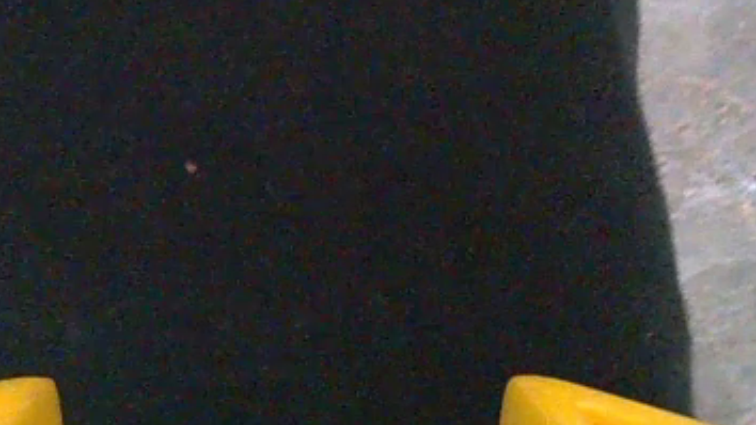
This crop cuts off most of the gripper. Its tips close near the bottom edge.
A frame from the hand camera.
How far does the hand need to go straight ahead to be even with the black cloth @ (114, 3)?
Along where the gripper points, the separation between its tips and the black cloth @ (114, 3) is 73 mm.
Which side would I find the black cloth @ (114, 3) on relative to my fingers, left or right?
To center on the black cloth @ (114, 3), the arm must translate left.
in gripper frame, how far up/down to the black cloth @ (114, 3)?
The TCP, moving up or down in the tool frame to center on the black cloth @ (114, 3), needs to go 23 mm up.
